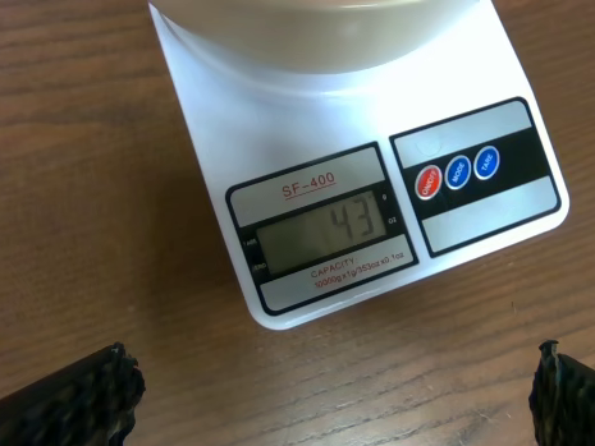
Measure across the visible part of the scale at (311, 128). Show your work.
Real size ≈ 14.6 cm
Edge pixels: (202, 173), (519, 67)
Apparent size = sqrt((519 - 202)^2 + (173 - 67)^2) = 334 px
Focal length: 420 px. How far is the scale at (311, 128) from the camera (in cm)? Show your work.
Distance from the camera = focal length * real size / apparent size = 420 * 14.6 / 334 = 18.4 cm
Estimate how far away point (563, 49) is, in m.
0.218
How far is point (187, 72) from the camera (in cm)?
17.0
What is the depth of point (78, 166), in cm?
18.4
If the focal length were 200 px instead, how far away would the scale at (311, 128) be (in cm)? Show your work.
Distance from the camera = focal length * real size / apparent size = 200 * 14.6 / 334 = 8.7 cm
